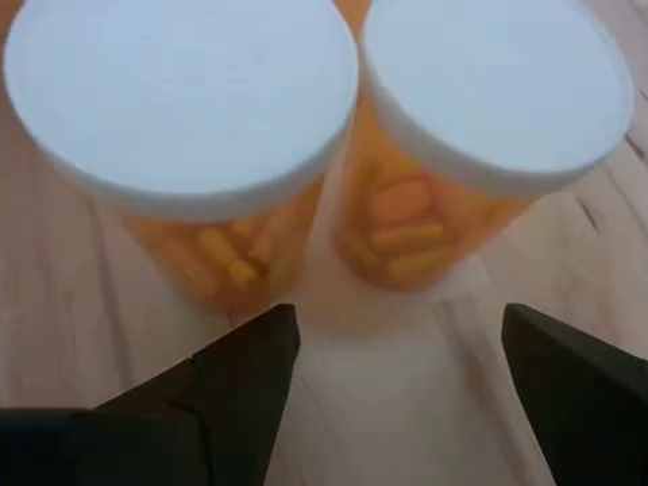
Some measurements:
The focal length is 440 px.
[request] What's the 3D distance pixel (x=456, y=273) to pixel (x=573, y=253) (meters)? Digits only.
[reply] 0.040
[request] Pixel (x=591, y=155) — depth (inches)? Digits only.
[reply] 2.3
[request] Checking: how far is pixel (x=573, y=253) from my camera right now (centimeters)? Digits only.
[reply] 12.9
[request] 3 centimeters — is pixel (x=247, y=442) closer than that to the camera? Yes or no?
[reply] no
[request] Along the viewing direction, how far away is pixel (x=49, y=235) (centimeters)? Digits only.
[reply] 11.4
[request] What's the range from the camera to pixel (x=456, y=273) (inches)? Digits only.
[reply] 4.8
